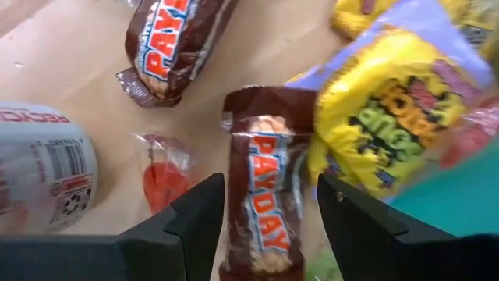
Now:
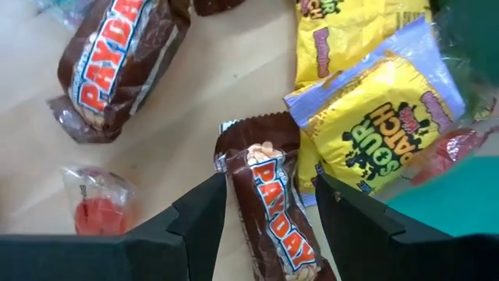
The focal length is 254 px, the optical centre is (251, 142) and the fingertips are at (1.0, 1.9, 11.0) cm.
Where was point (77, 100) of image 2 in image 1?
[143, 69]
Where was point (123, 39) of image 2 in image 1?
[183, 4]
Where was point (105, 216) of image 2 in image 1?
[171, 179]
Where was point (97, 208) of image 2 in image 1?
[164, 170]
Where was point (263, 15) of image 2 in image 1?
out of view
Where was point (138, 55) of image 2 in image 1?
[197, 20]
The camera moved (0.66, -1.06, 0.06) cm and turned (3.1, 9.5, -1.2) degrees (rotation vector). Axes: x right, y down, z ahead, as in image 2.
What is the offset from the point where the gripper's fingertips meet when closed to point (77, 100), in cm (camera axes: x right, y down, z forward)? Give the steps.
Same point in image 1: (143, 69)
Lens distortion: small
Corrected for the turn = (143, 69) rotated by (-3.1, -9.5, 1.2) degrees = (93, 75)
Shift in y = 75 - 100 = -25 px
Pixels from centre = 75 - 142 = -67 px
Depth = (focal length * move down - pixels from centre * move ahead) / shift = (254 * (-1.06) - (-67) * 0.06) / (-25) = (-269.24 - (-4.02)) / (-25) = -265.22 / (-25) = 10.6 cm
Right of the camera = (x - centre x) * depth / focal length = (77 - 251) * 10.6 / 254 = -7.3 cm
Down from the camera = (y - centre y) * depth / focal length = (100 - 142) * 10.6 / 254 = -1.8 cm
From the fingertips = (right, down, depth) - fingertips = (-7.3, -1.8, 10.6) - (1.0, 1.9, 11.0) = (-8.3, -3.7, -0.4) cm
Is that point where the fingertips would close? no
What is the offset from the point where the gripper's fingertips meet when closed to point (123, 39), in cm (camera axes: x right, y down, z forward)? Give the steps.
Same point in image 1: (183, 4)
Lens distortion: small
Corrected for the turn = (183, 4) rotated by (-3.1, -9.5, 1.2) degrees = (141, 12)
Shift in y = 12 - 39 = -27 px
Pixels from centre = 12 - 142 = -130 px
Depth = (focal length * move down - pixels from centre * move ahead) / shift = (254 * (-1.06) - (-130) * 0.06) / (-27) = (-269.24 - (-7.8)) / (-27) = -261.44 / (-27) = 9.7 cm
Right of the camera = (x - centre x) * depth / focal length = (123 - 251) * 9.7 / 254 = -4.9 cm
Down from the camera = (y - centre y) * depth / focal length = (39 - 142) * 9.7 / 254 = -3.9 cm
From the fingertips = (right, down, depth) - fingertips = (-4.9, -3.9, 9.7) - (1.0, 1.9, 11.0) = (-5.9, -5.8, -1.3) cm
Is that point where the fingertips would close? no
